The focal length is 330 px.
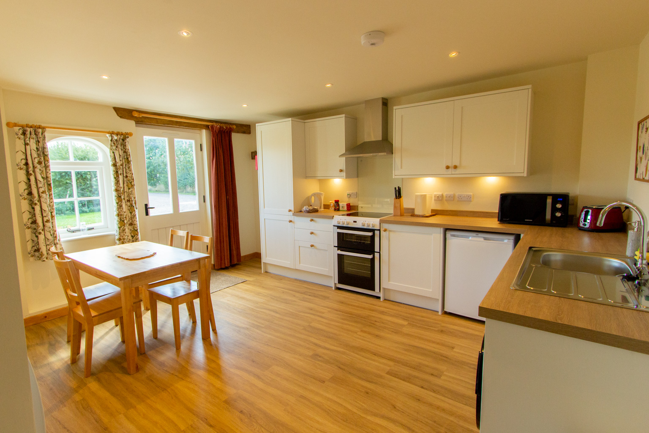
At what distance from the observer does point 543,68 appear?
2.97 metres

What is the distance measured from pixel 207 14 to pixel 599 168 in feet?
10.3

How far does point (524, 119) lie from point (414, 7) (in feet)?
5.44

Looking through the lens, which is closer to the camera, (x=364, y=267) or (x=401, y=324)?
(x=401, y=324)

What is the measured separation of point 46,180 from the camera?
3336 mm

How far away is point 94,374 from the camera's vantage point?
2416mm

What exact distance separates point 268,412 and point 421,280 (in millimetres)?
1962

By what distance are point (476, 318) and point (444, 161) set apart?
61.0 inches

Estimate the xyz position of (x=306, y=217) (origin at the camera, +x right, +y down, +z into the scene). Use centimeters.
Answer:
(-23, 1, 420)

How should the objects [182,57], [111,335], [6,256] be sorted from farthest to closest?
[111,335] > [182,57] > [6,256]

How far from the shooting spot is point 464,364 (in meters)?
2.40

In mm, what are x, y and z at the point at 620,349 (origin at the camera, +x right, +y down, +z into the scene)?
(920, 415, 1018)

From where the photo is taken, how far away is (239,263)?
5.41 m

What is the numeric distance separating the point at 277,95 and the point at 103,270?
7.78ft

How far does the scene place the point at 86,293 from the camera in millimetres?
2744

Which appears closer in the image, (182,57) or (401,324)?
(182,57)

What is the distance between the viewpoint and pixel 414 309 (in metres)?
3.39

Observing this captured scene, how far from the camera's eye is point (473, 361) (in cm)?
243

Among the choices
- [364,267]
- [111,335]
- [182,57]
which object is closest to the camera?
[182,57]

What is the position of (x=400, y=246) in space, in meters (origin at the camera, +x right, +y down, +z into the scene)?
(0.80, 0.32, 3.42)

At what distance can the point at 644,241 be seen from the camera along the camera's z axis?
1.49m

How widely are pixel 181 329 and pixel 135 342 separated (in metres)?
0.71

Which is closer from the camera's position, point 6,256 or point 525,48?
point 6,256
